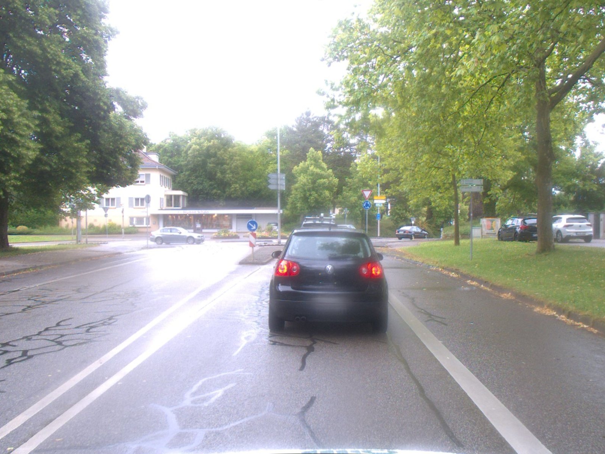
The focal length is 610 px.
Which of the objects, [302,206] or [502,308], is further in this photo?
[302,206]

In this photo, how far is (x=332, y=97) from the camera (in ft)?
63.7

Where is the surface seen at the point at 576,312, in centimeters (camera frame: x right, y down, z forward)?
(482, 143, 1065)

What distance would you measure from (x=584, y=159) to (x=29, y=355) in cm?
4576

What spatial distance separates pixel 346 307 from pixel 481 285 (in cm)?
956

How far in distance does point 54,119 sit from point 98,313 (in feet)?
63.5

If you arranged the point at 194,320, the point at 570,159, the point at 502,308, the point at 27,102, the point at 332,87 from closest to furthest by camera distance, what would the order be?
the point at 194,320
the point at 502,308
the point at 332,87
the point at 27,102
the point at 570,159

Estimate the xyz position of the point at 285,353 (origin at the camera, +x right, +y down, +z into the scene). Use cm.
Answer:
(-21, 155, 789)

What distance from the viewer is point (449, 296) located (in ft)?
45.0

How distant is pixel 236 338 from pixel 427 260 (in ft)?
56.0

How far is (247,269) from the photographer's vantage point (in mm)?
20331

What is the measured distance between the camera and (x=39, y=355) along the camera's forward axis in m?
7.43

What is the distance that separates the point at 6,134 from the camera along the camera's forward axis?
23.6 m

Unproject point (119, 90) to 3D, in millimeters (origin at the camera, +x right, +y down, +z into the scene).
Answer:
(-9146, -6476, 30680)

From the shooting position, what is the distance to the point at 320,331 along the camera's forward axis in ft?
28.1

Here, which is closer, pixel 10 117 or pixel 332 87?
pixel 332 87

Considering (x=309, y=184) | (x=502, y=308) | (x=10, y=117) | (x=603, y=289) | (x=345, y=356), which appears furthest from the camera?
(x=309, y=184)

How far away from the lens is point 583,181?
45137 millimetres

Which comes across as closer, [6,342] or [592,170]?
[6,342]

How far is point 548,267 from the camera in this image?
17539 millimetres

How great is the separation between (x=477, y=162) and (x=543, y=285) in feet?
43.8

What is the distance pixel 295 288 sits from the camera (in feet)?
26.9

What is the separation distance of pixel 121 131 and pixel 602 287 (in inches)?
967
